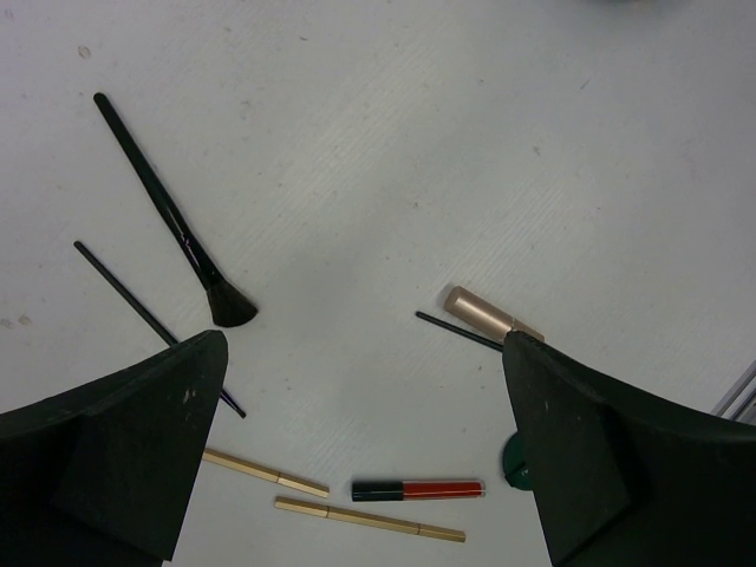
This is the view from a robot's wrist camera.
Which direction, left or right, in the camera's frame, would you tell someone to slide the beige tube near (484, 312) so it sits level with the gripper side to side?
left
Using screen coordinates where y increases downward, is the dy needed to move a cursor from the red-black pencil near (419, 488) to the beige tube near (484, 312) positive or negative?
negative
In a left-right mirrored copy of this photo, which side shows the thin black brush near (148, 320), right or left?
right
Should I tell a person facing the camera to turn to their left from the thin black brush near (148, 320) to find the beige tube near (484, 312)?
yes
